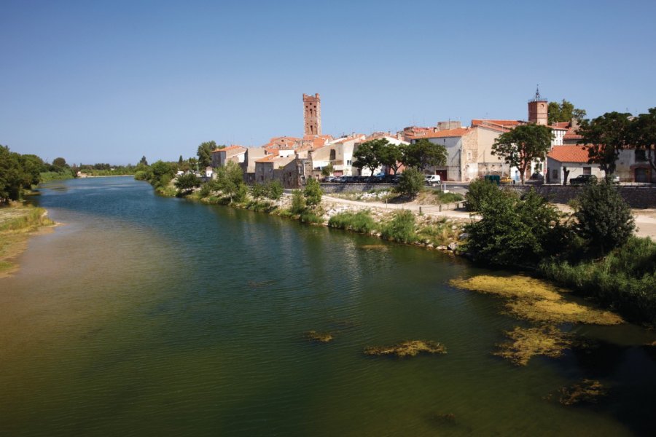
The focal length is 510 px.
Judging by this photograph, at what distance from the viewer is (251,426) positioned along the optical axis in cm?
1225

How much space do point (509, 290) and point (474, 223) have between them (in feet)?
26.3

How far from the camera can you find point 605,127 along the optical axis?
117ft

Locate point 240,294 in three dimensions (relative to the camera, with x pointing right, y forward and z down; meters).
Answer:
(-3.90, 22.72, 3.41)

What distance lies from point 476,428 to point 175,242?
28.5 metres

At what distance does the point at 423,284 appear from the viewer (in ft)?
77.9

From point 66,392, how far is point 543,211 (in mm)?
22440

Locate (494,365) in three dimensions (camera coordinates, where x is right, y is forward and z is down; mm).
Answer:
(4913, 14984, 4354)

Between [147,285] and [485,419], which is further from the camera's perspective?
[147,285]

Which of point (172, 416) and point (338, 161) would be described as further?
point (338, 161)

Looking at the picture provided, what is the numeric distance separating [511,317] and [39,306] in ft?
62.3

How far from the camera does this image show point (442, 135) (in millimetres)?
59781

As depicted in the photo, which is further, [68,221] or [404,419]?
[68,221]

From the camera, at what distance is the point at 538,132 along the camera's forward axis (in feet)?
142

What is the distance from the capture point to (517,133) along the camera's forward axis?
43875 mm

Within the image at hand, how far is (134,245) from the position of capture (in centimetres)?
3578

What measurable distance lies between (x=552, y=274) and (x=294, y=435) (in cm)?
1580

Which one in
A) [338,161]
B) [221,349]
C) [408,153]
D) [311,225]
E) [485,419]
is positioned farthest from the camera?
[338,161]

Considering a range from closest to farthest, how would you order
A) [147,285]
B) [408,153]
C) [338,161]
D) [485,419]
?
[485,419]
[147,285]
[408,153]
[338,161]

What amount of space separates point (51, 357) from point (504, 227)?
68.1 ft

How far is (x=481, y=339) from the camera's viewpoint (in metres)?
17.0

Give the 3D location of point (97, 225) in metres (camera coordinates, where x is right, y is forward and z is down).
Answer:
(-21.23, 46.75, 0.64)

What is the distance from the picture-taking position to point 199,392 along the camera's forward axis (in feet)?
45.5
